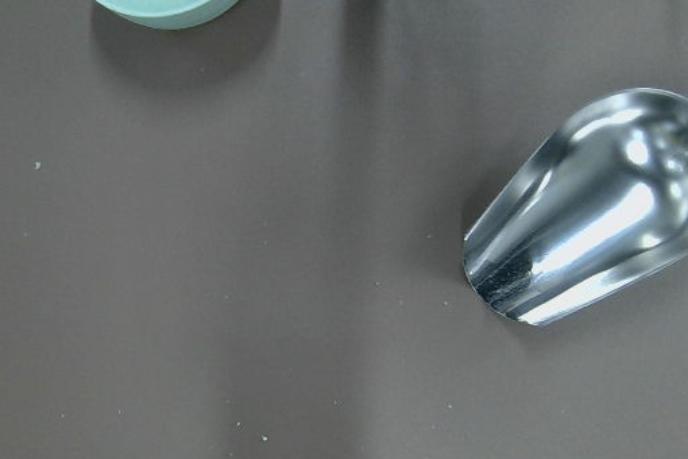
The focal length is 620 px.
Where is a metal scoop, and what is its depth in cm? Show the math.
Position in the image: (594, 211)
Edge pixels: (563, 123), (641, 280)
Apparent size = √((641 − 563)² + (280 − 123)²) = 175 px
Real size ≈ 9.7 cm
Distance = focal length × real size / apparent size = 620 × 9.7 / 175 = 34.4 cm
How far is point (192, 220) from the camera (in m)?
0.419
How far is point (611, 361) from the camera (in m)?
0.370
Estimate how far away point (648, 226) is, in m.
0.345
